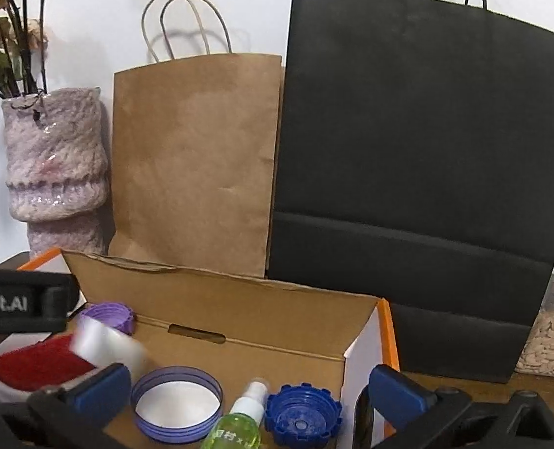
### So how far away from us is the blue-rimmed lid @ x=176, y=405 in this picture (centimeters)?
Around 23.3 centimeters.

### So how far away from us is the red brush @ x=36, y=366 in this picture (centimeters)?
Around 18.1 centimeters.

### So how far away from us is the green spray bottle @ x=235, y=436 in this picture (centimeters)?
Around 18.8 centimeters.

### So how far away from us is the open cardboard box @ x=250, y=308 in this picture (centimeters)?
Around 31.1 centimeters.

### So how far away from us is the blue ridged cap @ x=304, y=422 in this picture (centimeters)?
Around 21.4 centimeters.

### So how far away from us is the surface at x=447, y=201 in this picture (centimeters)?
Around 26.4 centimeters.

